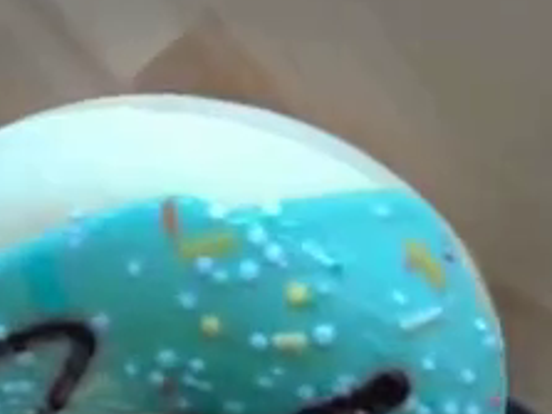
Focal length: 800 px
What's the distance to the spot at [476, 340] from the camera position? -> 3.0 in
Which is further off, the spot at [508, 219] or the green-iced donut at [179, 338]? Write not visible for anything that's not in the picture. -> The spot at [508, 219]
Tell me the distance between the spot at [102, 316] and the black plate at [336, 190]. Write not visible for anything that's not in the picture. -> not visible
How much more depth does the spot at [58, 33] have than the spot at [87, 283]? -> 1.1 in
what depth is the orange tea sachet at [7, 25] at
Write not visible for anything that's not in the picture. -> not visible
